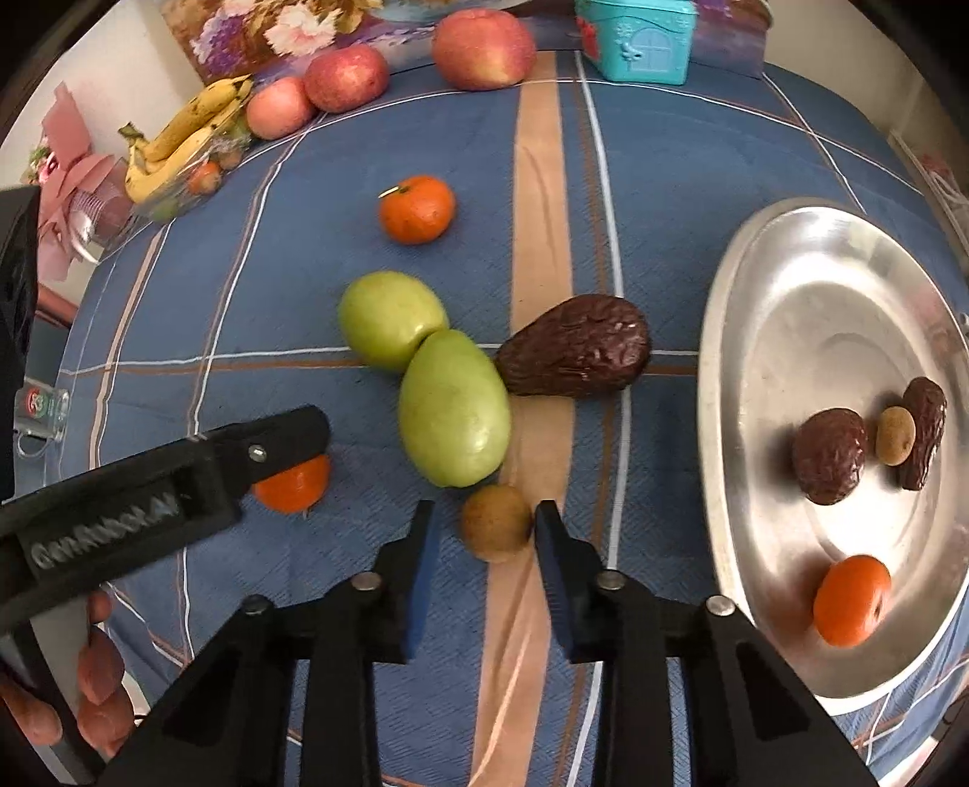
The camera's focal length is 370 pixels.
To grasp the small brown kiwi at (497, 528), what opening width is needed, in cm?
about 2.7 cm
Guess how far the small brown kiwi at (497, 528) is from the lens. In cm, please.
about 12.0 cm
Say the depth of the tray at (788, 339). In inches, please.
about 4.9 in
